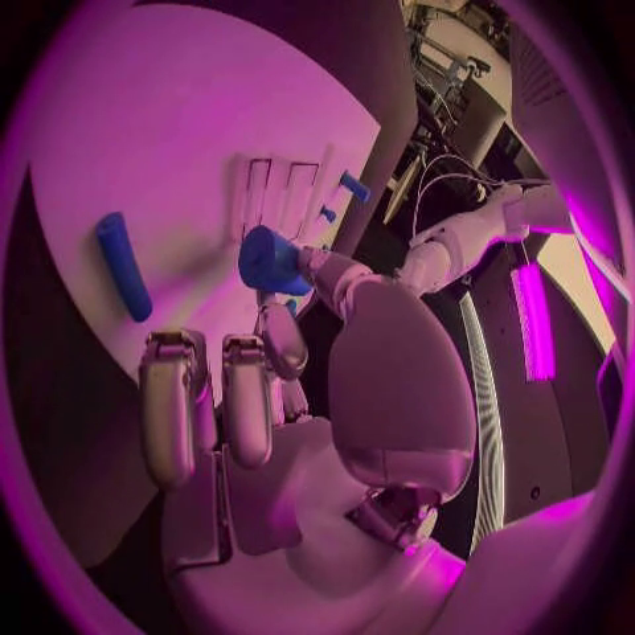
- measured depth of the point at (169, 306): 4.2 inches.
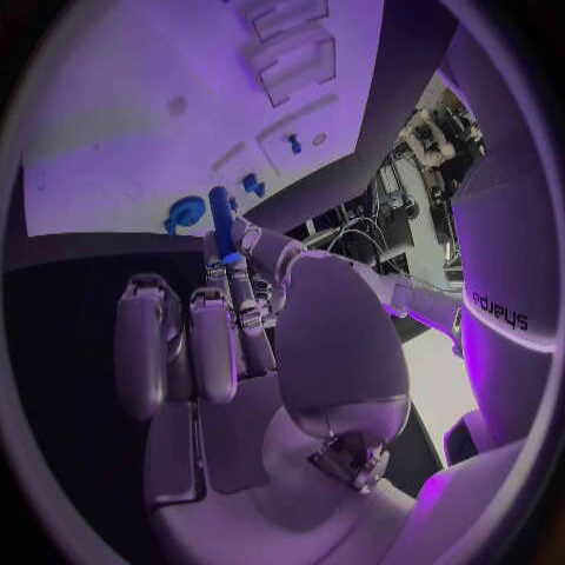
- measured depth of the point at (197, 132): 4.8 inches.
